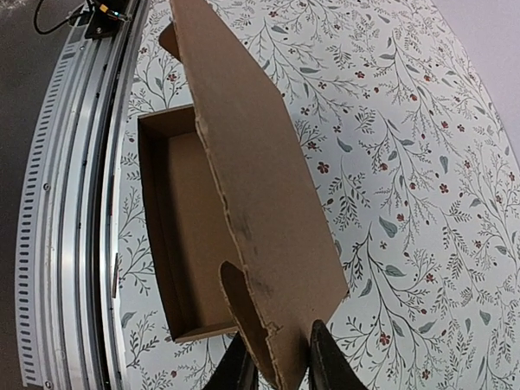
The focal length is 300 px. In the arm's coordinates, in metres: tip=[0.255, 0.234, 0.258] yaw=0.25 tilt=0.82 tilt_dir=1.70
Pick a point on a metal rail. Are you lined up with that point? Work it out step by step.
Metal rail: pixel (66, 335)
Spot straight below the gripper: (254, 306)
Error right in the image ~ -0.245 m
Error up in the image ~ -0.061 m
Image right, in the arm's axes = (cos(yaw), sin(yaw)) = (cos(0.25), sin(0.25)) = (0.969, 0.247)
Image up, in the arm's axes = (-sin(yaw), cos(yaw)) = (-0.247, 0.969)
Move = error right * image right + error up * image up = -0.245 * (0.969, 0.247) + (-0.061) * (-0.247, 0.969) = (-0.222, -0.120) m
Target = tip + move = (0.255, 0.234) + (-0.222, -0.120) = (0.033, 0.114) m
Distance to move = sqrt((-0.222)**2 + (-0.120)**2) = 0.252 m
Lined up (within 0.02 m)? 0.252 >= 0.02, so no
